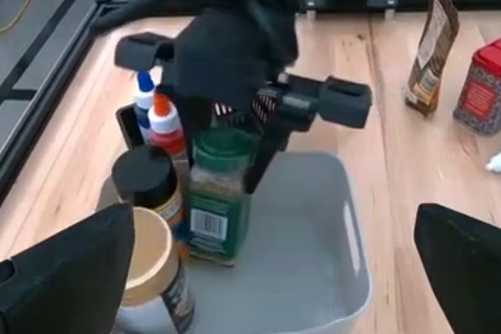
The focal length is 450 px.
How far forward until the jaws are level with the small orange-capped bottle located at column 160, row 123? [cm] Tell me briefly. Close to 27.1 cm.
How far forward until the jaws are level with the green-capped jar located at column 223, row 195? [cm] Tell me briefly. Close to 20.6 cm.
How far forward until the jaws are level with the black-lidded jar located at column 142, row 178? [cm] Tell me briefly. Close to 19.6 cm.
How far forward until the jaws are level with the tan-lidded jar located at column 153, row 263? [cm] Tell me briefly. Close to 13.6 cm.
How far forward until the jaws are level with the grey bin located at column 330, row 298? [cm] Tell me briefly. Close to 20.0 cm.
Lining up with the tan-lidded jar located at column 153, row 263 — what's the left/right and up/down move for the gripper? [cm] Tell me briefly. 6.1 cm left and 10.3 cm down.
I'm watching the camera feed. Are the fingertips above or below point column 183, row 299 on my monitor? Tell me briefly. In the camera image, the fingertips are above point column 183, row 299.
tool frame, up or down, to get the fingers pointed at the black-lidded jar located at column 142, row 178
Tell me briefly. It's down.
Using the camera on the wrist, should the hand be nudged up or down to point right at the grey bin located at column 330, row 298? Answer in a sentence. It has to go down to point at the grey bin located at column 330, row 298.
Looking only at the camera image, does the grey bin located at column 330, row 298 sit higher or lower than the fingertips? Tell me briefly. In the camera image, the grey bin located at column 330, row 298 appears lower than the fingertips.
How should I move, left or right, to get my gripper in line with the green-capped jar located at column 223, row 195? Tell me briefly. From what I can see, left.
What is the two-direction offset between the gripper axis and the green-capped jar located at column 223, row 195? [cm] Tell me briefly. Go 2.1 cm left and 9.1 cm down.
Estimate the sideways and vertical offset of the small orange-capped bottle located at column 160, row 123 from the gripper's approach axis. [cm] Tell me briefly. Go 7.6 cm left and 5.5 cm down.
